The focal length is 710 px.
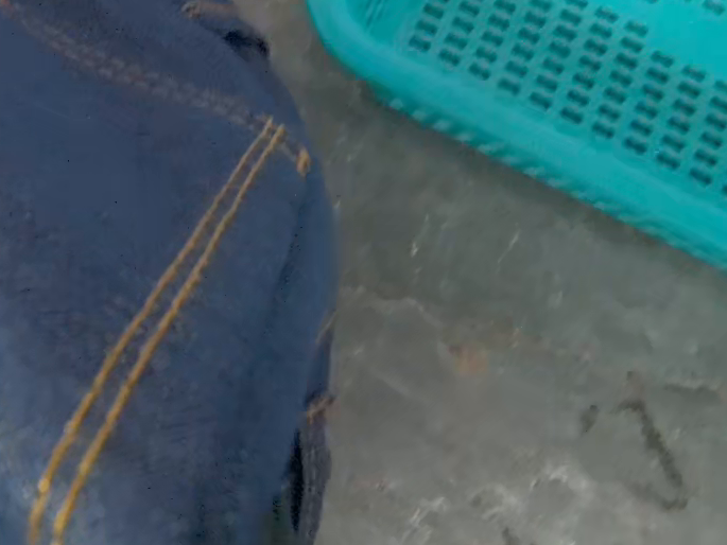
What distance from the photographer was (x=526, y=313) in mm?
342

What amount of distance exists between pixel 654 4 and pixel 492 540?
241 millimetres

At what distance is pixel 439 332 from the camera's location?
0.334m

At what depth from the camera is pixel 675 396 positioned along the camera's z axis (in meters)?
0.351

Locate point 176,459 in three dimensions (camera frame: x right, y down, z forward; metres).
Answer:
(-0.022, 0.020, 0.086)

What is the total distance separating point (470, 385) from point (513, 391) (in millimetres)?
18

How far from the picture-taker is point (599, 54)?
14.08 inches

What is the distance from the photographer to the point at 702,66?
0.368m

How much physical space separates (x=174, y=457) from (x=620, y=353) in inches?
11.47

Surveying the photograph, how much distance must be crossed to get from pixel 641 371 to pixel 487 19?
6.25 inches

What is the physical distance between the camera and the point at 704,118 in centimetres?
36.5

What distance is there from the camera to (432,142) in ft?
1.118

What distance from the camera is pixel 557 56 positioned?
0.354 m

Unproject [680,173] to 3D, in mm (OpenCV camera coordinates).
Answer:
(139, -46, 360)

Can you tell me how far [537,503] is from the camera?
335mm

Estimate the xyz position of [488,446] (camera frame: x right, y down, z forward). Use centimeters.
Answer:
(4.7, 6.3, 33.4)
